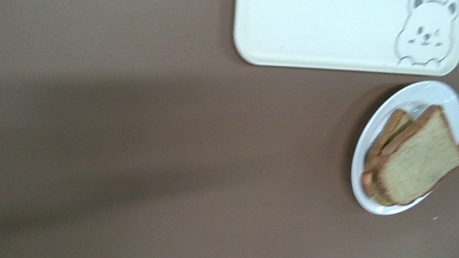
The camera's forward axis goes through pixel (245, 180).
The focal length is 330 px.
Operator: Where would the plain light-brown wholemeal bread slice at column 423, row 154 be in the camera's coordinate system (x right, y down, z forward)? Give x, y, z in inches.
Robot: (10.5, -1.5, 19.5)
